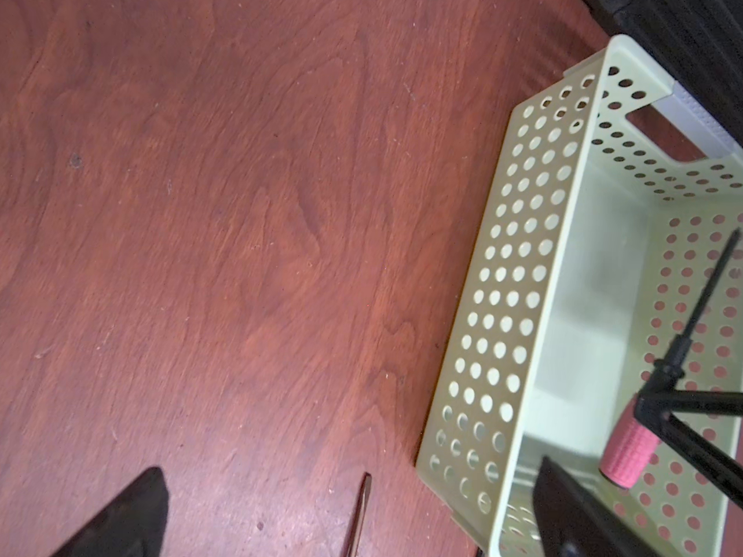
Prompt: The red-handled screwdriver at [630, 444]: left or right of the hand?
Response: I'd say right.

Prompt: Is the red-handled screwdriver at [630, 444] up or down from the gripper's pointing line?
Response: The gripper should go down.

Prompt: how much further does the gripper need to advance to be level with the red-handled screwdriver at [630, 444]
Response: About 0.105m.

